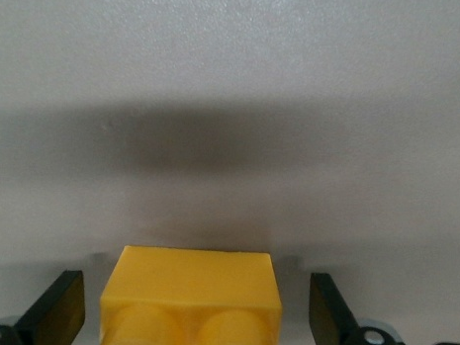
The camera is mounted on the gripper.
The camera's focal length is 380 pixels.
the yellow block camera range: 5 inches
